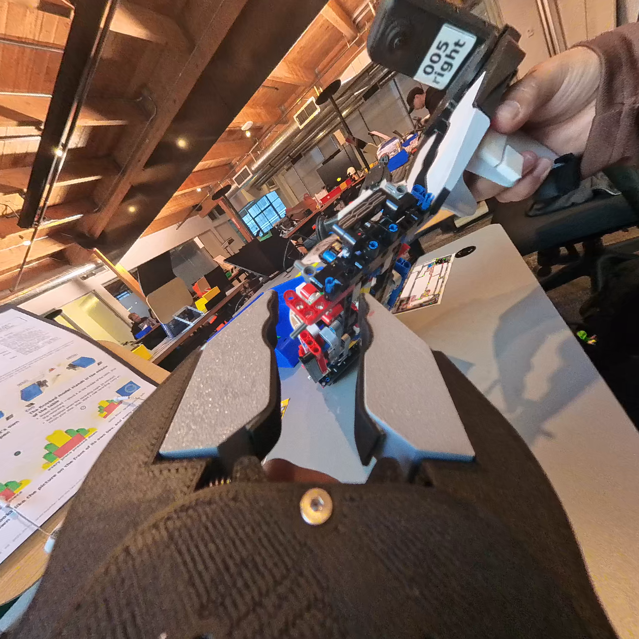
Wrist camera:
From the lens, point (x=4, y=318) is about 54.8 centimetres away.
The camera depth at point (x=52, y=429) is 40.7 centimetres.
The additional distance from the camera to point (x=115, y=89), beyond point (x=9, y=54), is 107.2 centimetres.
In terms of distance to the camera, between point (x=104, y=86) and point (x=588, y=547) the larger belongs to point (x=104, y=86).
The distance from the camera to point (x=422, y=407) is 7.3 centimetres.
The direct distance between point (x=9, y=54) and point (x=104, y=86) works out to 105.1 centimetres.
